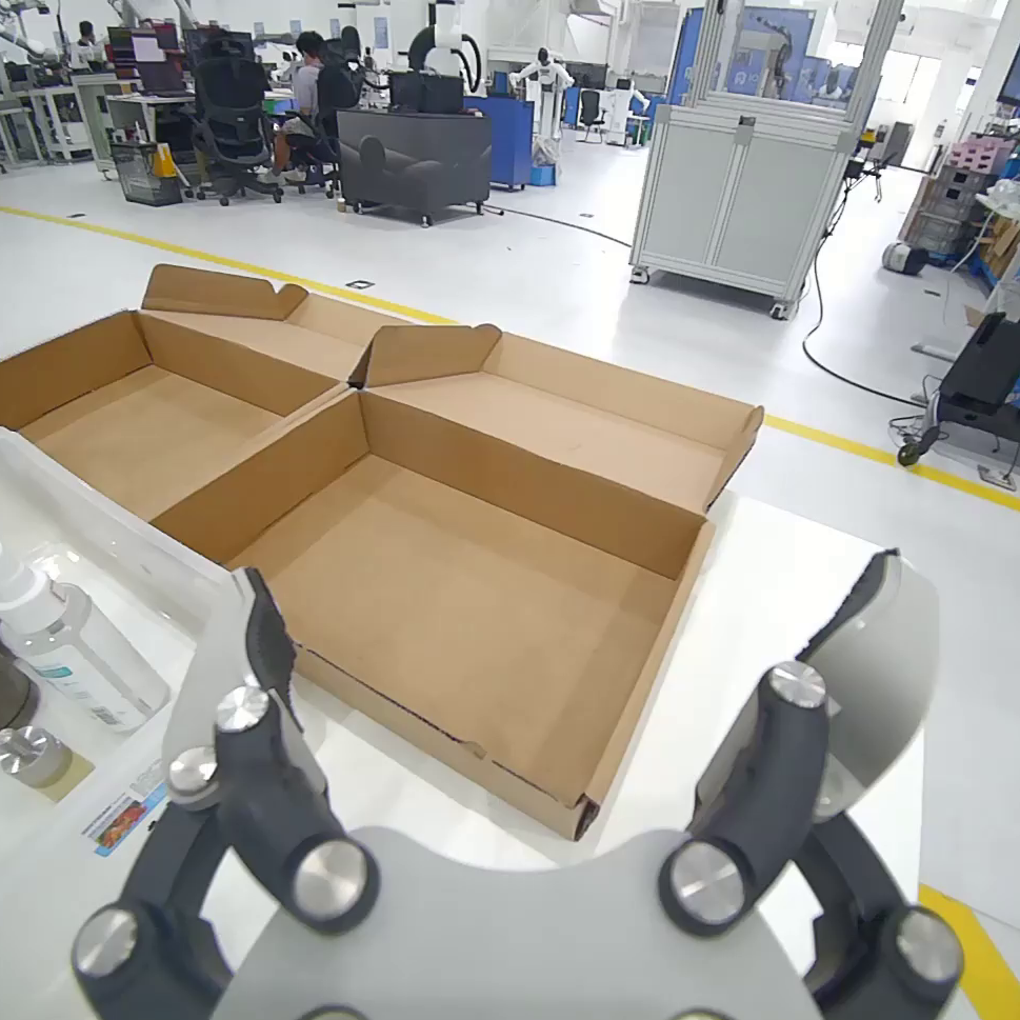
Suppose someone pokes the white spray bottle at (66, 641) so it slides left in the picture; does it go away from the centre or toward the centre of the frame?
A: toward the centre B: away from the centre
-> B
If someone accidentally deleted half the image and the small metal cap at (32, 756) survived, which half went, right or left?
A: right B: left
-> A
